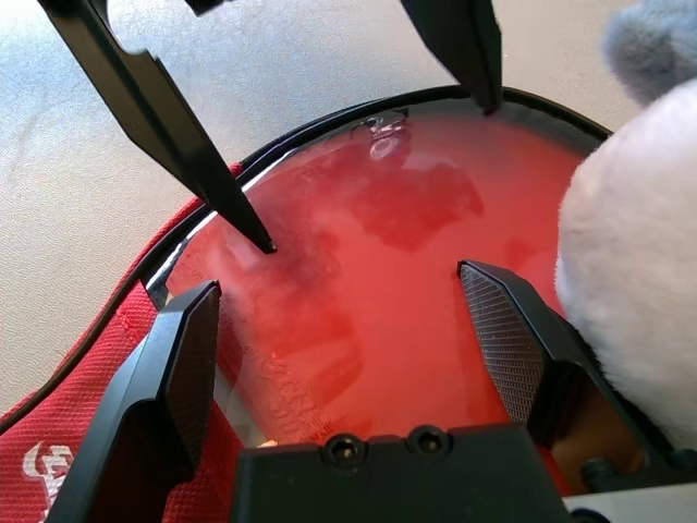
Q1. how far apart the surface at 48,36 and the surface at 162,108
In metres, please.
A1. 0.174m

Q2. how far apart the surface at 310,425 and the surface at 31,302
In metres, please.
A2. 0.114m

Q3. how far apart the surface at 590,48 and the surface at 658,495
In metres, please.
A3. 0.196m

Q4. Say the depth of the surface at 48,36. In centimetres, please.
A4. 23.2cm

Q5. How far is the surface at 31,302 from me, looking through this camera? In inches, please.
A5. 6.2in

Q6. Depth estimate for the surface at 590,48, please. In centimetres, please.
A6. 19.0cm

